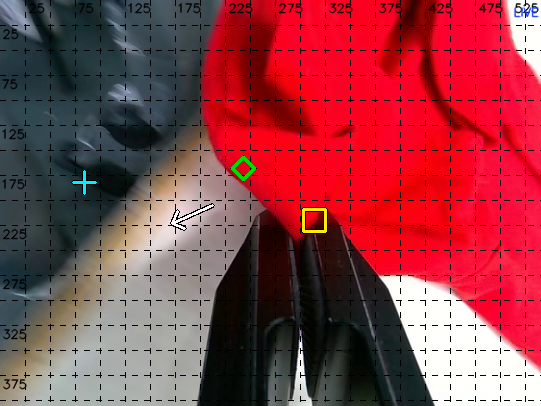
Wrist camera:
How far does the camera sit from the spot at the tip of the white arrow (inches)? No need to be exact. Around 4 inches
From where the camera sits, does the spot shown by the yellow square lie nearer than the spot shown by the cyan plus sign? Yes
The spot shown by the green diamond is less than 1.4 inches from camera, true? No
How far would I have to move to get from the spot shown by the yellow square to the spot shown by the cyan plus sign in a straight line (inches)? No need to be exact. Around 36 inches
